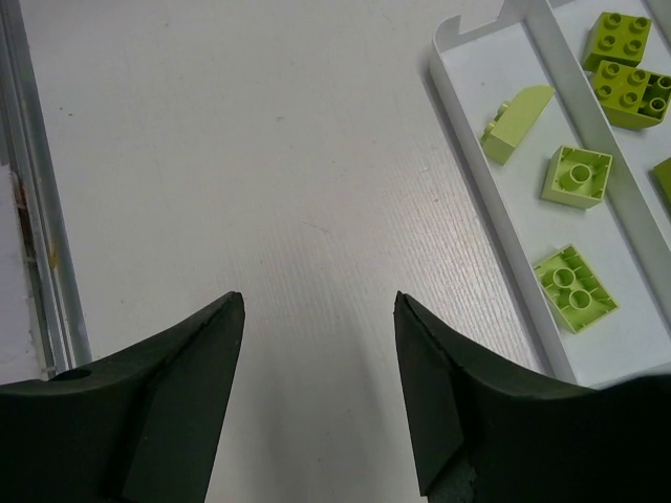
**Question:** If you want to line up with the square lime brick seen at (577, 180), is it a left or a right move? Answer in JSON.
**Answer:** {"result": "right"}

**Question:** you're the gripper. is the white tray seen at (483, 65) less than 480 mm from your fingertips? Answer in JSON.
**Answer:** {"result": true}

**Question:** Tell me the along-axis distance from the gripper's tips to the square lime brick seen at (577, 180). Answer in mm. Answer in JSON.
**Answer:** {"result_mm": 133}

